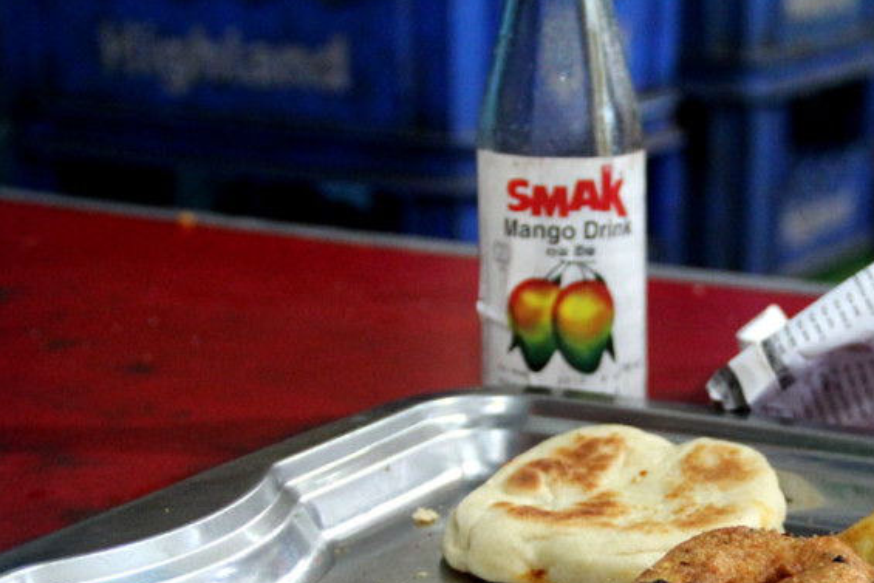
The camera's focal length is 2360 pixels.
Query: What depth does the camera see the white dough bread at pixel 605,507 at?
Result: 74.0 centimetres.
